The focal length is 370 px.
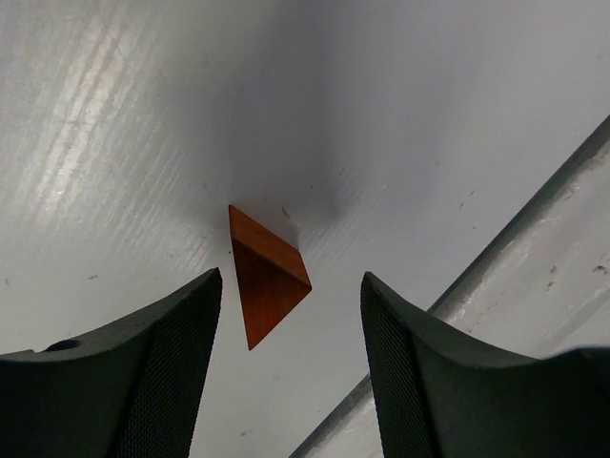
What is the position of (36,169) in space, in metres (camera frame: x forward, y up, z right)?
(0.137, 0.023, -0.100)

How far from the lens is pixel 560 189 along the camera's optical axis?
0.619ft

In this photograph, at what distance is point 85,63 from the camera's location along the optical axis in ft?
0.406

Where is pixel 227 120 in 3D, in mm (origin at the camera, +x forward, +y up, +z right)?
(142, 42, -29)

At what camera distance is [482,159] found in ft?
0.567

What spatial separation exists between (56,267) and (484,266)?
0.213 metres

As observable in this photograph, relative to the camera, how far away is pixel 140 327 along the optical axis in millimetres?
86

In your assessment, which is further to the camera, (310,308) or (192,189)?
(310,308)

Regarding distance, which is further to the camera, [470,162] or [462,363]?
[470,162]

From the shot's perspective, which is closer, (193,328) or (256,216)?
(193,328)

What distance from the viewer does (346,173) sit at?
0.163 metres

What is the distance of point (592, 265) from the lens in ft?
0.721

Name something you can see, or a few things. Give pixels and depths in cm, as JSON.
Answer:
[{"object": "reddish-brown triangular wedge", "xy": [267, 273], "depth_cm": 14.6}, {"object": "metal rail", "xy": [535, 239], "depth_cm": 20.0}]

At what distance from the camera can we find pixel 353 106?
14.8 cm

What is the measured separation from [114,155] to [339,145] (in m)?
0.088

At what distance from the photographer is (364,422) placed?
0.256 m

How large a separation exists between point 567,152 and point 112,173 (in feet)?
0.678

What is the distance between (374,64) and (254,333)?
4.64 inches
